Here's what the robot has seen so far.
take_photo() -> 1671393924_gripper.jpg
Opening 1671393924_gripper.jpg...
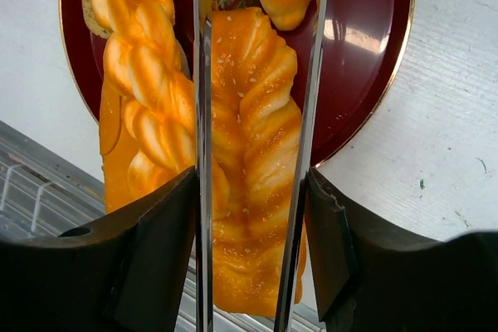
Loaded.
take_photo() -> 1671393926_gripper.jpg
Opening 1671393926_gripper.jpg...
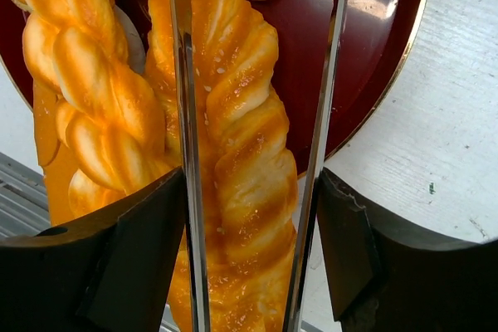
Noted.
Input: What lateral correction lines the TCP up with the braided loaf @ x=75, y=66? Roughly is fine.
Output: left by 0.09 metres
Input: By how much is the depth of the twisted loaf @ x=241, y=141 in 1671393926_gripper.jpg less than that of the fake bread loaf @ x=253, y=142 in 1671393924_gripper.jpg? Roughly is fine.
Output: 0.05 metres
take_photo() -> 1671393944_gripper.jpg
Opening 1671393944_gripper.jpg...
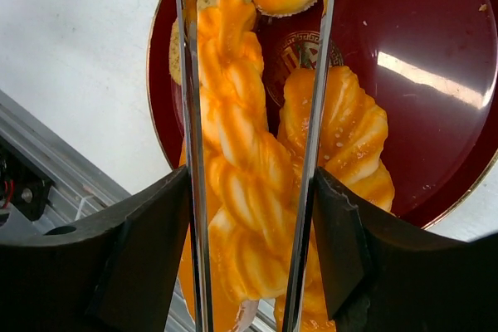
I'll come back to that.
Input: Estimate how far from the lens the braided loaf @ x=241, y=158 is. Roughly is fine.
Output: approximately 0.21 metres
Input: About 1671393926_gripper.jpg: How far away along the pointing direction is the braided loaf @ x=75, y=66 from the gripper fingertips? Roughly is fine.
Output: approximately 0.05 metres
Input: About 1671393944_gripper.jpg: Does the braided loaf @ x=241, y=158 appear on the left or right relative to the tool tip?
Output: left
